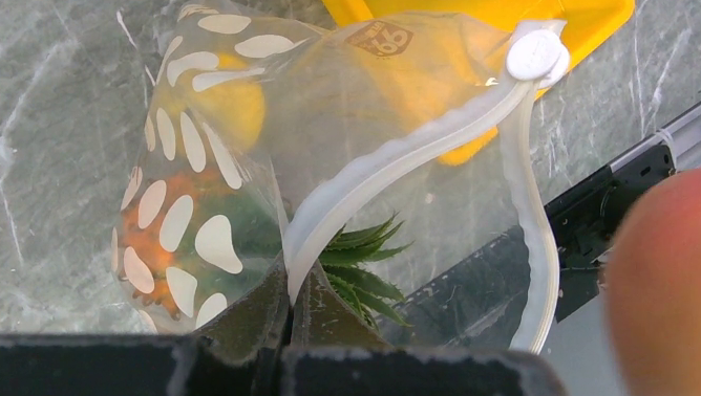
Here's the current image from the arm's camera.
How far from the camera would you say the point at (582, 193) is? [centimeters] 50.0 centimeters
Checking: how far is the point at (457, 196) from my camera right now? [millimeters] 441 millimeters
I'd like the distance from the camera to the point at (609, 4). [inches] 16.9 inches
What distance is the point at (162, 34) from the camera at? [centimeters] 32.7 centimeters
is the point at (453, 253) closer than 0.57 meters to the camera Yes
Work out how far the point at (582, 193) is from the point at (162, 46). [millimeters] 437 millimeters
